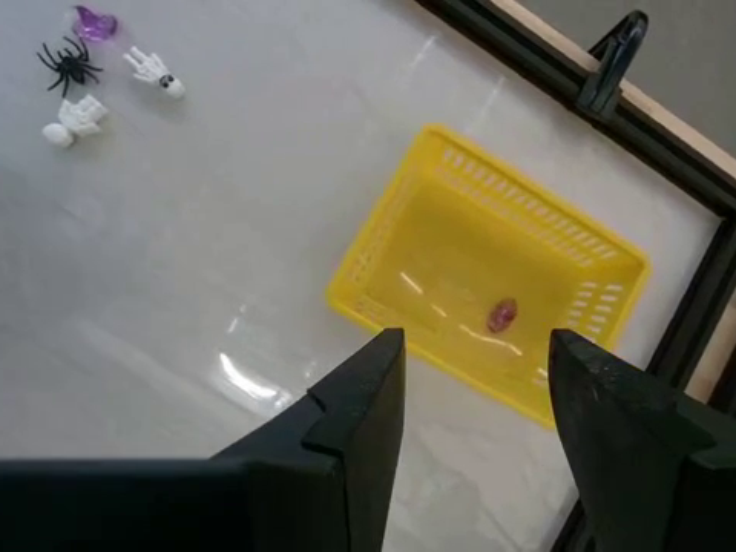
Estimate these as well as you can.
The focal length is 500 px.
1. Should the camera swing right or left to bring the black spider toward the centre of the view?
Left
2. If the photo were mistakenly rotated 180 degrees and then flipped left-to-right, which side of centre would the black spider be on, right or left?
Left
